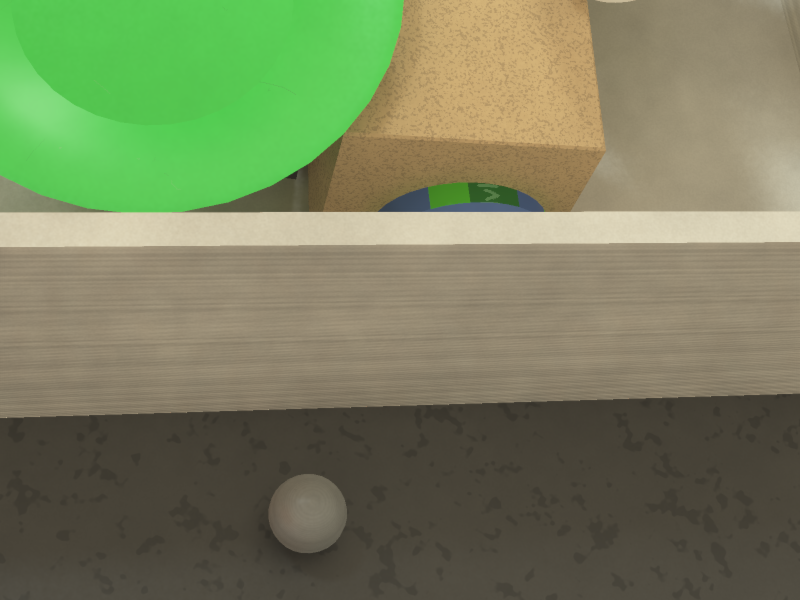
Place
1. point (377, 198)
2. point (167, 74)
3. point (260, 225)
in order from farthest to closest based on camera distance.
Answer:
point (377, 198)
point (167, 74)
point (260, 225)

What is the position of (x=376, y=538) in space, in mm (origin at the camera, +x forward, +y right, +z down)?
(463, -8, 79)

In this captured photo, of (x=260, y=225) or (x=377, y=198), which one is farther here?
(x=377, y=198)

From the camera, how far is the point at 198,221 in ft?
1.202

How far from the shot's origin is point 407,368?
454 mm

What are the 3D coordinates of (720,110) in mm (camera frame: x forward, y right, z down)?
(562, 129, -76)

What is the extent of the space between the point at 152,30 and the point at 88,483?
0.479ft

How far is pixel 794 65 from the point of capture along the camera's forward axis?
0.579 metres

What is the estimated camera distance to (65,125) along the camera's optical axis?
41.7cm

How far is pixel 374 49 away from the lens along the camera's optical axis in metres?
0.425

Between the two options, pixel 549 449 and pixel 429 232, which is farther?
pixel 549 449

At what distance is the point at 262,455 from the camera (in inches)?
18.42

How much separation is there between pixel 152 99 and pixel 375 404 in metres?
0.130

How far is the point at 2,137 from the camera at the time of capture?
0.408 m

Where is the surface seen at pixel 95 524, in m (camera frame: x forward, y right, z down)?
(0.448, -0.097, 0.072)

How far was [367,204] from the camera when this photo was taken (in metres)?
0.464

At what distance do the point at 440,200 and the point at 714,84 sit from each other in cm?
17.2

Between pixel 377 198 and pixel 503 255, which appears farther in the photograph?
pixel 377 198

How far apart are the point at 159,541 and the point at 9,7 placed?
17.4 centimetres

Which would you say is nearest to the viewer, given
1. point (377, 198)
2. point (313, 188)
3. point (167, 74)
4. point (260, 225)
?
point (260, 225)

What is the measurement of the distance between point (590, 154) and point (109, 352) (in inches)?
6.33

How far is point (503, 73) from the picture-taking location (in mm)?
445

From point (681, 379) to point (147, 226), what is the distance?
212 mm
